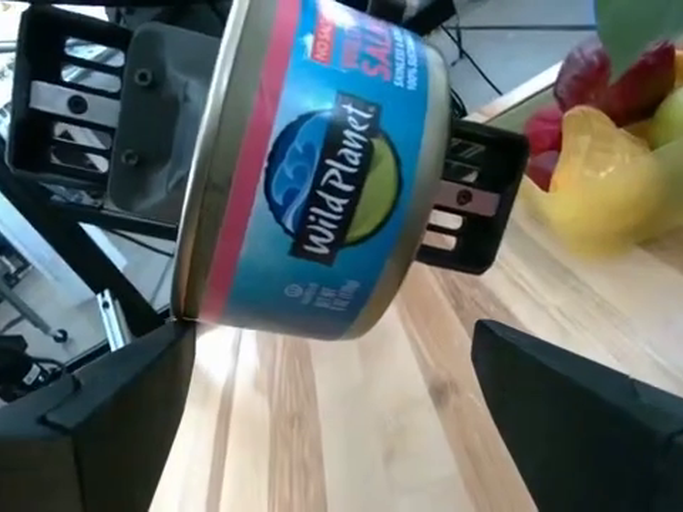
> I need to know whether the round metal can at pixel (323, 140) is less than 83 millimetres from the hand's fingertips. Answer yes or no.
yes
